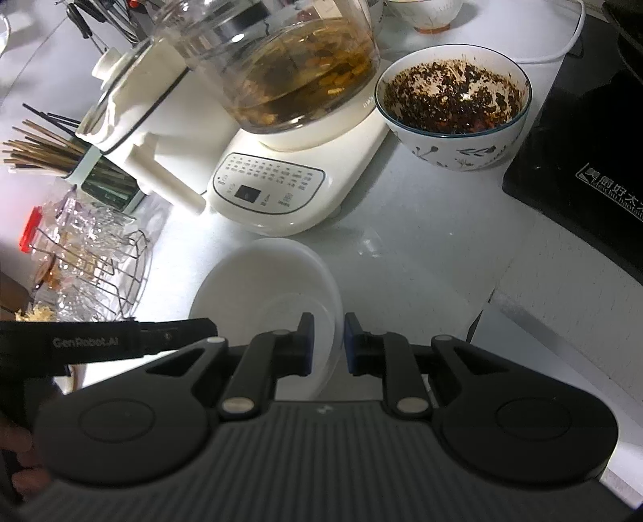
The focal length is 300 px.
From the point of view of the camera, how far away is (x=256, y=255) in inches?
7.04

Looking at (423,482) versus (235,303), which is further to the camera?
(235,303)

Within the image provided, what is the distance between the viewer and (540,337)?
0.15 meters

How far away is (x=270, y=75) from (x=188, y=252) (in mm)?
222

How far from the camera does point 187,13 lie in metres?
0.14

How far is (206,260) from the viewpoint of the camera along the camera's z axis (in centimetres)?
30.2

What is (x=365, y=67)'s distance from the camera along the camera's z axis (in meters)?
0.21

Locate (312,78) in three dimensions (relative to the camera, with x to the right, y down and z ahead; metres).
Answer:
(-0.010, -0.126, 0.196)

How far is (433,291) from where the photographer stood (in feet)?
0.64

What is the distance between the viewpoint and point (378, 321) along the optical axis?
0.663ft

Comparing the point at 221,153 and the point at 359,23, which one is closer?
the point at 359,23

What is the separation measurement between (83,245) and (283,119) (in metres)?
0.29

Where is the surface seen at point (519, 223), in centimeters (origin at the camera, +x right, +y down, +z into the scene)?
(14.3, -1.9, 18.6)

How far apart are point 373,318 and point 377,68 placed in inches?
8.11

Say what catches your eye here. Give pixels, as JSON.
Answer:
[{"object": "black cooktop", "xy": [582, 172]}]

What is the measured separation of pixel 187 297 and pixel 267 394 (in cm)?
26.4

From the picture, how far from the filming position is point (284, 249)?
17.1 cm

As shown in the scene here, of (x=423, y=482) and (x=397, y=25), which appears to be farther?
(x=397, y=25)
